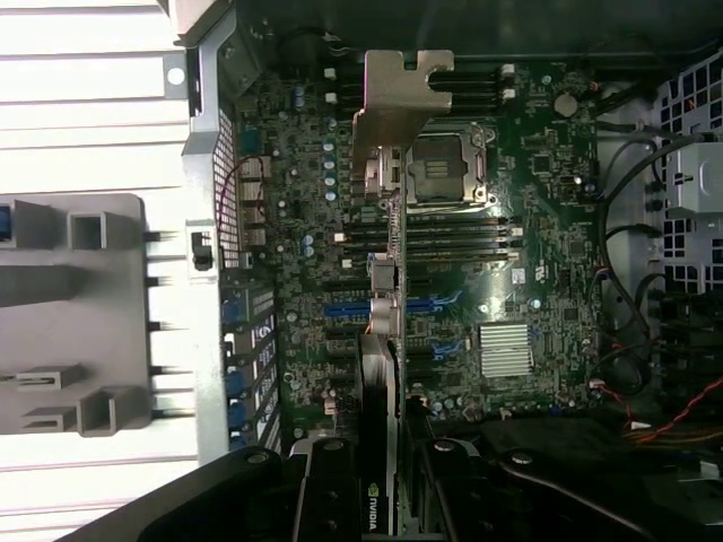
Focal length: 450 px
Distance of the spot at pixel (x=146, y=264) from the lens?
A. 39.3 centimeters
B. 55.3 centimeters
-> A
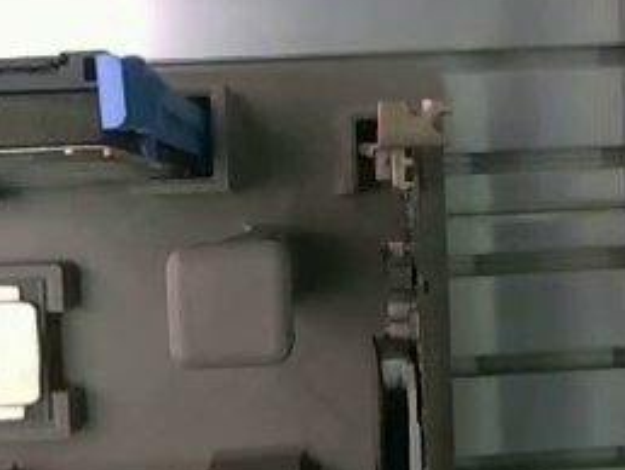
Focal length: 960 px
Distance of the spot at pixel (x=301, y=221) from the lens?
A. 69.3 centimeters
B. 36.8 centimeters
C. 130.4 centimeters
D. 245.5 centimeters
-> B
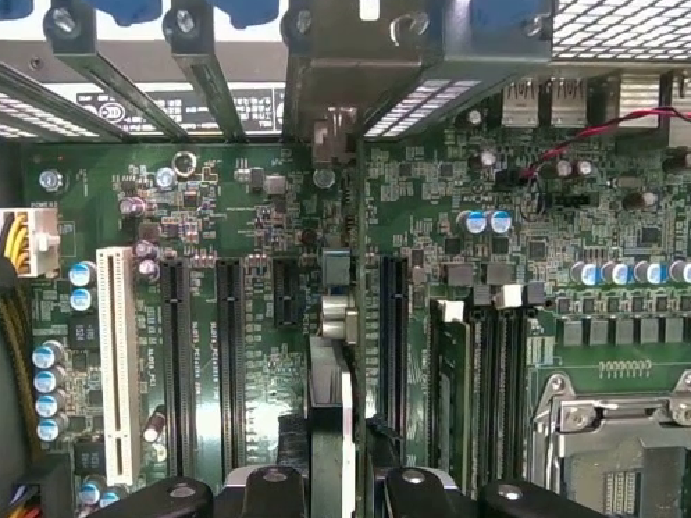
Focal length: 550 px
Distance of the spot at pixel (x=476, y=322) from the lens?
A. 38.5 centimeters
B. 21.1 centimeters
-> B
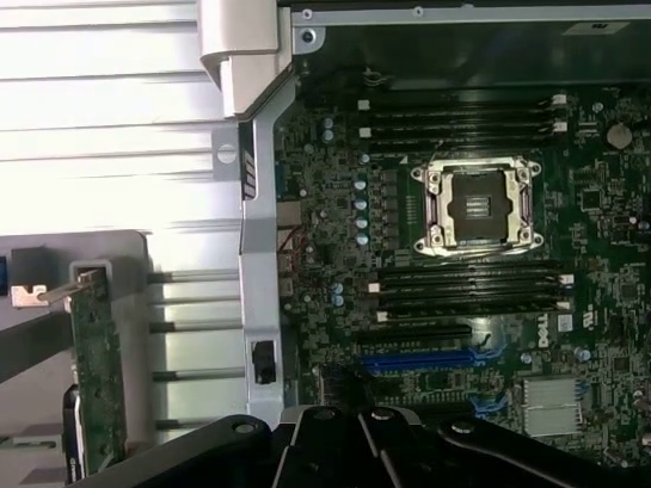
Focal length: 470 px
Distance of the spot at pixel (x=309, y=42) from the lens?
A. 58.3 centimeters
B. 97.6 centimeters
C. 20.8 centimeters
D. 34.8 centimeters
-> C
